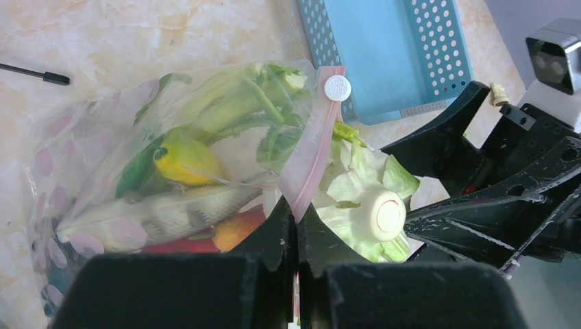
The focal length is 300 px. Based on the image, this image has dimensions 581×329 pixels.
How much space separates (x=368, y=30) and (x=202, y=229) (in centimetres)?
41.0

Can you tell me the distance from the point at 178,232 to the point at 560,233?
0.852 feet

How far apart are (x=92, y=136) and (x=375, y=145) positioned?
0.373 metres

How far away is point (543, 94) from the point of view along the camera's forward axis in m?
0.219

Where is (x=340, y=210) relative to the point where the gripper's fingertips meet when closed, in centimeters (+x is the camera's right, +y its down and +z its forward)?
(2.8, 0.9, 3.4)

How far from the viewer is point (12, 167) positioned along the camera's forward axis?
307 mm

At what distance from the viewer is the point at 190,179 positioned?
199mm

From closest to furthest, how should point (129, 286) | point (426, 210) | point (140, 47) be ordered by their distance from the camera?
point (129, 286), point (426, 210), point (140, 47)

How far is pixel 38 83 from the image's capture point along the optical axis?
1.048 feet

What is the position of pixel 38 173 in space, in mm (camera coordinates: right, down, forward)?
(-275, 10, 313)

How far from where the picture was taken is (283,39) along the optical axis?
419mm

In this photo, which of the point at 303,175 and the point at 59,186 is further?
the point at 59,186

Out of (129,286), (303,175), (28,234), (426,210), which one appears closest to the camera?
(129,286)

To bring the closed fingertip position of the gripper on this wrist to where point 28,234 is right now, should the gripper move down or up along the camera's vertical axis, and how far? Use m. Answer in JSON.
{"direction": "down", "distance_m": 0.054}

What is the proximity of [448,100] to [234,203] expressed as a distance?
0.347m

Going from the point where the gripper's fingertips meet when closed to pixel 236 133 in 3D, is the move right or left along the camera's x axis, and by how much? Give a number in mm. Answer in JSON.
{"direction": "left", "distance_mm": 39}

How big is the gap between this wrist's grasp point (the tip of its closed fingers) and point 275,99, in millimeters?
72

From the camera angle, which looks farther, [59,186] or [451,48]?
[451,48]

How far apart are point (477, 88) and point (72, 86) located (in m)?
0.420

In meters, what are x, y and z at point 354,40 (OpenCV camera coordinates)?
(0.091, -0.192, 0.454)

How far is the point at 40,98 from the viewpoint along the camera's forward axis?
31.9cm

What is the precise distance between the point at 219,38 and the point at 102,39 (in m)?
0.135

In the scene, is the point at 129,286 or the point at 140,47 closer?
the point at 129,286

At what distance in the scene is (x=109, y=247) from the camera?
0.217 metres

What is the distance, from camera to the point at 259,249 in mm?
82

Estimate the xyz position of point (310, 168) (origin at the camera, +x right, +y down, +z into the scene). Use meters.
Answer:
(0.007, 0.002, 0.132)

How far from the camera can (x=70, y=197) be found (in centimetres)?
31.2
